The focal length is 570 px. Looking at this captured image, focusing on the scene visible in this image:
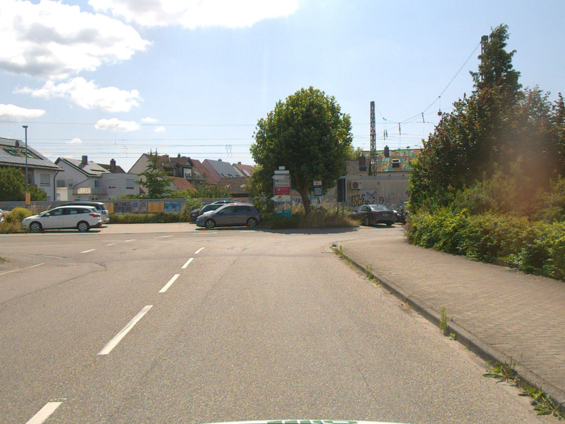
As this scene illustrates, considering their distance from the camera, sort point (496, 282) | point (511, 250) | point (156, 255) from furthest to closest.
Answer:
1. point (156, 255)
2. point (511, 250)
3. point (496, 282)

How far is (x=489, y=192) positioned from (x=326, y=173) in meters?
21.6

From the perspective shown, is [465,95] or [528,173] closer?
[528,173]

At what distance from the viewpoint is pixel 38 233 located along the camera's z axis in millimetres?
33026

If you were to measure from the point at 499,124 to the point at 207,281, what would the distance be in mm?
12580

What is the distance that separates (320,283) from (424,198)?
42.0 feet

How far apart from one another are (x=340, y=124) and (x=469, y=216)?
24114 mm

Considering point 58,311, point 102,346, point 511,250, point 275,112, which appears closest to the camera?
point 102,346

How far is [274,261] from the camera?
1629 centimetres

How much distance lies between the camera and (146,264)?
16.5 meters

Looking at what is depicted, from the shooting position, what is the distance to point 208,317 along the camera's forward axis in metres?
8.01

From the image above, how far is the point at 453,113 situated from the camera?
2158cm

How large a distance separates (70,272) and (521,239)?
11.3 metres

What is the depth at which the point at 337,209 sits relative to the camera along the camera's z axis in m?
43.5

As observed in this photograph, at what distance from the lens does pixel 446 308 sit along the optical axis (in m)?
7.07

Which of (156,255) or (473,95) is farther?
(473,95)

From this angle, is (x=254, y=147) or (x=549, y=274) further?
(x=254, y=147)

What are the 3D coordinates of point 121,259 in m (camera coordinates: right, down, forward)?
(-5.25, 1.46, 18.56)

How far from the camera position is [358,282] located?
1178cm

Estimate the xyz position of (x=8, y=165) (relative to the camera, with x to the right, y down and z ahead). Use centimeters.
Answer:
(-3179, -518, 6610)

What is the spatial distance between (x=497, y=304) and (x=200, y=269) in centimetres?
812

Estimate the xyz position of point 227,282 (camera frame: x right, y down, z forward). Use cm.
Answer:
(-111, 137, 1163)

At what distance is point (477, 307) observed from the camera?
790 cm
